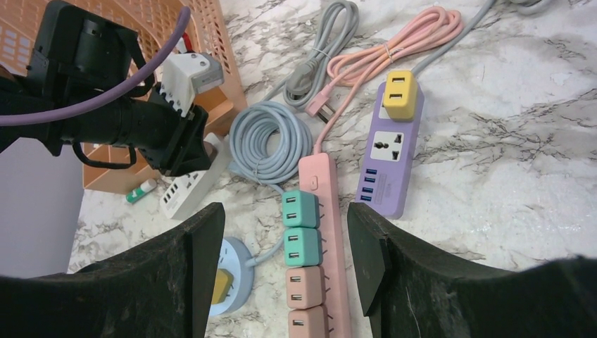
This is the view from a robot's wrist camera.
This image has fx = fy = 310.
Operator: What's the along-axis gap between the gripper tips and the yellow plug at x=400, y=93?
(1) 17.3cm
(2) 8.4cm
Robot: 1
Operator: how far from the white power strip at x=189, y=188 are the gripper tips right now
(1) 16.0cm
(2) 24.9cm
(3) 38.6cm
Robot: 3
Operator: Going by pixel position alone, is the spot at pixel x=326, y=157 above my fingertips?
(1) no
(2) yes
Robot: 2
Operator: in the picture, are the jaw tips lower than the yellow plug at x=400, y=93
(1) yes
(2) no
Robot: 1
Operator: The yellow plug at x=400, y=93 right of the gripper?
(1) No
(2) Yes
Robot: 2
